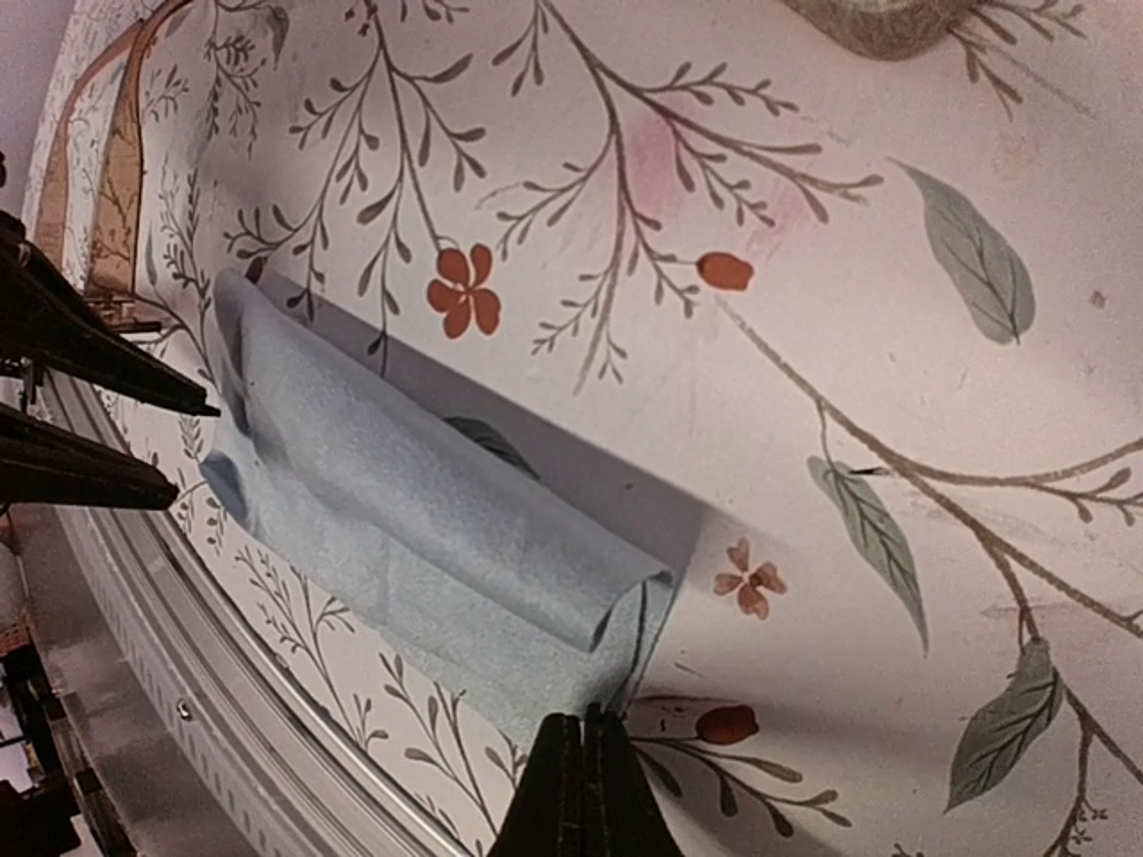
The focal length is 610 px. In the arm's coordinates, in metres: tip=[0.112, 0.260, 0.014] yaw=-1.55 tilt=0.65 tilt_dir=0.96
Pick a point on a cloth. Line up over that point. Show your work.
Cloth: at (522, 606)
Going straight down, the gripper lands at: (602, 718)
Gap right in the image ~ -0.003 m
Gap up in the image ~ 0.027 m
Image right, in the arm's axes = (cos(yaw), sin(yaw)) = (cos(-1.55), sin(-1.55)) = (0.021, -1.000)
Image up, in the arm's axes = (-sin(yaw), cos(yaw)) = (1.000, 0.021)
Move = gap right * image right + gap up * image up = -0.003 * (0.021, -1.000) + 0.027 * (1.000, 0.021) = (0.027, 0.004) m
Goal = tip + move = (0.112, 0.260) + (0.027, 0.004) = (0.139, 0.264) m
Length of the move = sqrt(0.027**2 + 0.004**2) = 0.027 m
Lined up before the move (within 0.02 m)? 0.027 >= 0.02, so no
